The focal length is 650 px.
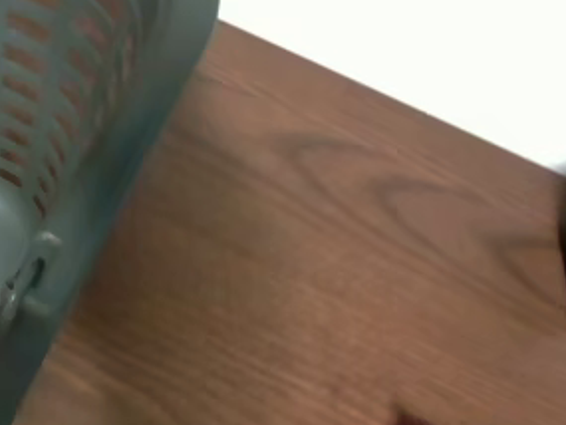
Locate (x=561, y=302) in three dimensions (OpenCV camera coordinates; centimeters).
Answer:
(22.7, 7.7, 59.5)

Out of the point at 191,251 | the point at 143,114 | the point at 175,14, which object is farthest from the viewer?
the point at 191,251

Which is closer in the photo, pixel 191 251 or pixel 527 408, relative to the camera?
pixel 191 251

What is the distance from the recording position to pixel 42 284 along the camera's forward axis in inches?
6.50

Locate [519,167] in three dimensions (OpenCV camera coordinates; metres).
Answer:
(0.208, -0.039, 0.645)

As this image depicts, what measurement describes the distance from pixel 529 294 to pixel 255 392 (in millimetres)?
261

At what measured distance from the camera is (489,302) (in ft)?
1.86

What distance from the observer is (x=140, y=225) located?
478mm

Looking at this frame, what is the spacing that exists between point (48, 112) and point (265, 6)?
28.2cm

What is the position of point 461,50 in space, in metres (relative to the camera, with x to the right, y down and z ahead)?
(0.138, -0.129, 0.568)

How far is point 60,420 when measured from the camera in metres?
0.40

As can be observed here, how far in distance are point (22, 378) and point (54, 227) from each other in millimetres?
44

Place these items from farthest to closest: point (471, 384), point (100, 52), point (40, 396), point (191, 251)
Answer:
point (471, 384) → point (191, 251) → point (40, 396) → point (100, 52)

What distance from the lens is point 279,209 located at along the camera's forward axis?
530mm

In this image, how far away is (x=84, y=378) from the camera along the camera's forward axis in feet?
1.36

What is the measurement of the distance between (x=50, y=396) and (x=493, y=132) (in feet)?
1.49

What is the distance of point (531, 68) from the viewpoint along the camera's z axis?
569mm

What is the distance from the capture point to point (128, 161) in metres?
0.19

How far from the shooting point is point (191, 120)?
0.54 metres

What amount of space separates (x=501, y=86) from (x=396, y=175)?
0.11m

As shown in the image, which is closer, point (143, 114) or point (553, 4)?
point (143, 114)

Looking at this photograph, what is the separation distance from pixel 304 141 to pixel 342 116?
0.05m
